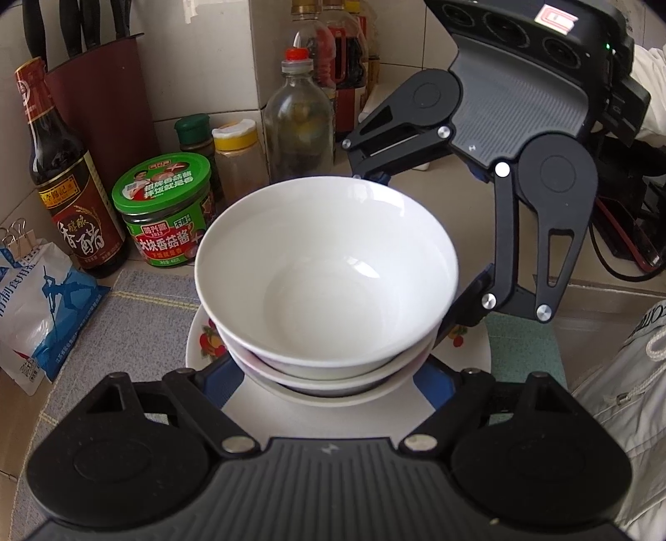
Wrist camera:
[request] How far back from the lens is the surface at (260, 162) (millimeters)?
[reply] 308
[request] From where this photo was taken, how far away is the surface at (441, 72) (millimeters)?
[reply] 140
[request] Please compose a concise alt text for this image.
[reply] A stack of white bowls sits on a plate on a kitchen counter, surrounded by condiments and black gripper parts.
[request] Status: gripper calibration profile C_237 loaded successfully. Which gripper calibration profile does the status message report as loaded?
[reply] The loaded gripper calibration profile is C_237.
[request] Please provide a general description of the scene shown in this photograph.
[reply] The photograph shows a kitchen counter where a stack of white bowls rests on a plate, with black gripper hardware in the foreground and at the upper right. Several bottles and jars stand against a tiled wall, beside a holder containing dark-handled knives. A blue and white packet lies at the left edge of the counter.
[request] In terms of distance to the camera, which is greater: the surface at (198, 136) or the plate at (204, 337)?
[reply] surface at (198, 136)
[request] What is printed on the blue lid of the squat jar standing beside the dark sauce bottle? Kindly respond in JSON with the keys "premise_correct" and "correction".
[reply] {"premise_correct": false, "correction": "The lid of the squat jar beside the dark sauce bottle is green, not blue; it carries a printed design with a picture and lettering."}
